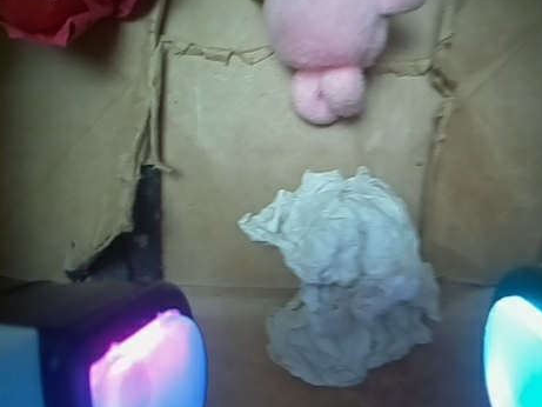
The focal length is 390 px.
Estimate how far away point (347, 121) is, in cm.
15.0
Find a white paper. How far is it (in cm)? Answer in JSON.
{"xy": [348, 277], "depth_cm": 10.7}
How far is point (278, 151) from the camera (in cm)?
14.9
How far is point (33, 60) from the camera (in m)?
0.144
